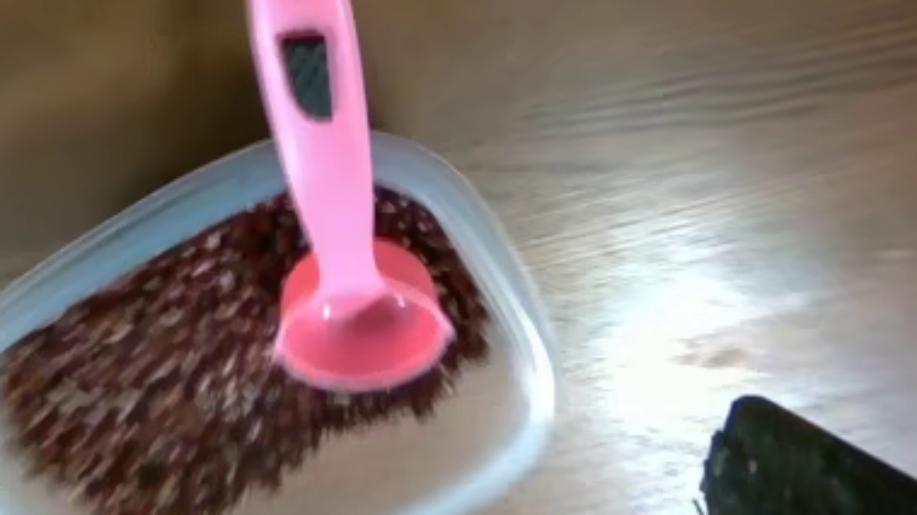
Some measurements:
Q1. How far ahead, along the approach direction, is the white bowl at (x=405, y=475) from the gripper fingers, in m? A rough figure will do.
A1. 0.10 metres

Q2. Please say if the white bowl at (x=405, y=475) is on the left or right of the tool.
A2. Right

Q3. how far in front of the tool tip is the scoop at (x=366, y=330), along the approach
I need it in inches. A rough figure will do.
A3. 4 inches

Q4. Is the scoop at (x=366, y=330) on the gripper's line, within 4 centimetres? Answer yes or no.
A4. No

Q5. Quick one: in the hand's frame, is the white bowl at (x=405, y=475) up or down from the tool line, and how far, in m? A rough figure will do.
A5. Down: 0.11 metres

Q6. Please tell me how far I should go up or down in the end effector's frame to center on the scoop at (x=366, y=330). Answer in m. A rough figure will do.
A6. Down: 0.07 metres

